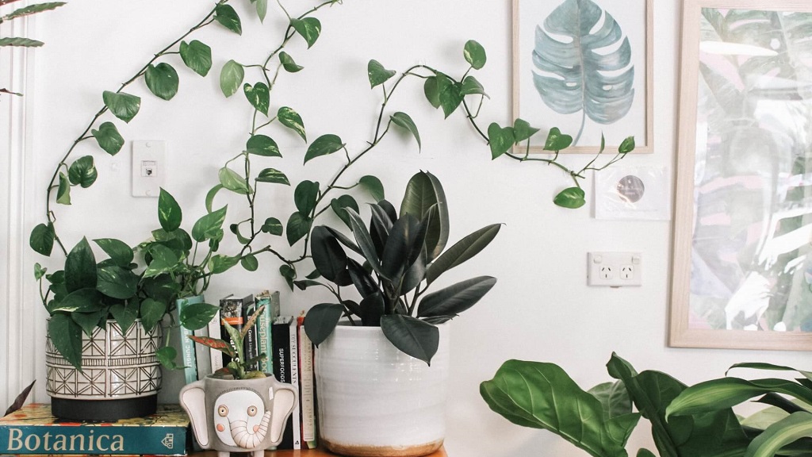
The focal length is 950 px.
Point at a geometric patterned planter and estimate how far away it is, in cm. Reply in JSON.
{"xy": [106, 374], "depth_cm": 167.2}
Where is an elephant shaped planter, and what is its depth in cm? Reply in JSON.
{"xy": [238, 413], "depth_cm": 155.9}
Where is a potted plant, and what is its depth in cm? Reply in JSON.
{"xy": [124, 315], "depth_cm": 165.8}
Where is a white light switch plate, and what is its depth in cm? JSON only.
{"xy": [148, 167], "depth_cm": 187.3}
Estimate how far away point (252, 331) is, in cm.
169.2
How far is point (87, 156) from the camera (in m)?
1.834
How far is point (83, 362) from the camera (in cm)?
166.9
